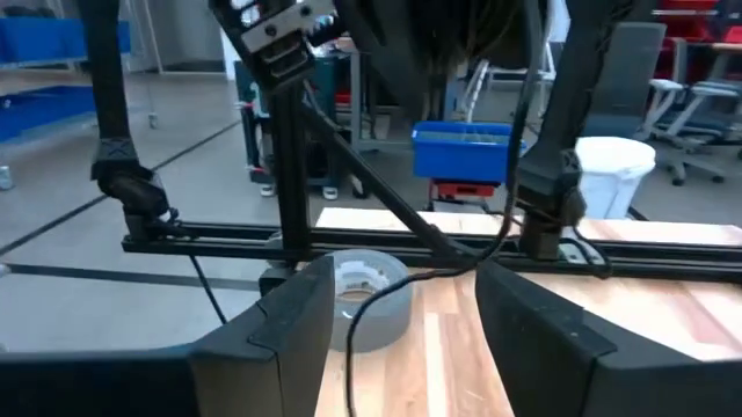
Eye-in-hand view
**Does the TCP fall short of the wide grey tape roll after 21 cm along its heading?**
yes

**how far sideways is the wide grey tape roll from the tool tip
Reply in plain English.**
1.6 cm left or so.

